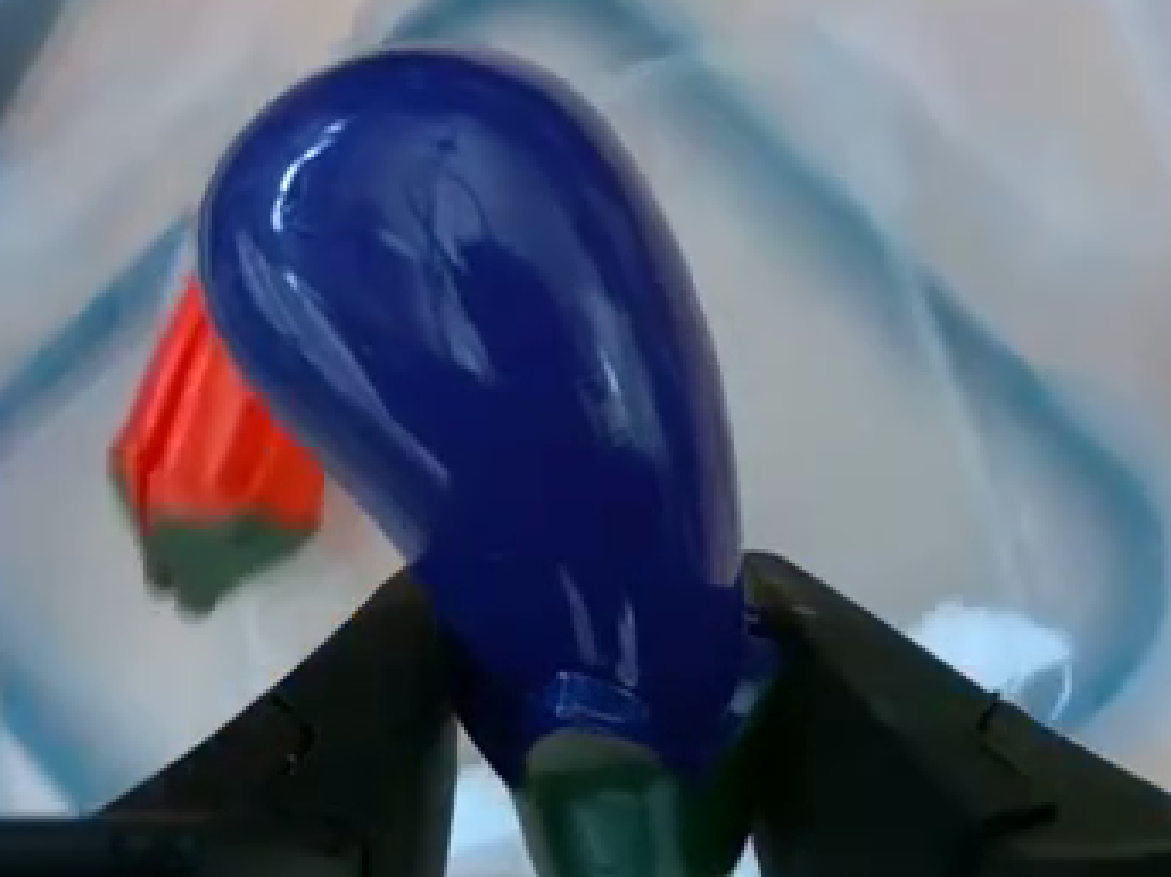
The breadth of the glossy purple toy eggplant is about 2.8 centimetres.
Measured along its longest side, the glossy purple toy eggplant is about 6.4 centimetres.
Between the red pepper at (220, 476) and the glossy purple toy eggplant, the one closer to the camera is the glossy purple toy eggplant.
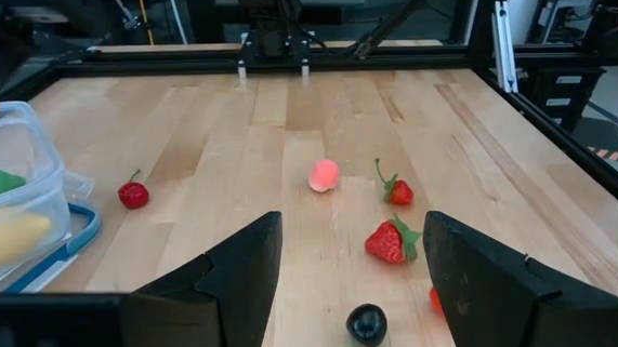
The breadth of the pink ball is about 2.6 centimetres.
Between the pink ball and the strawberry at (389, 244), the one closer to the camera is the strawberry.
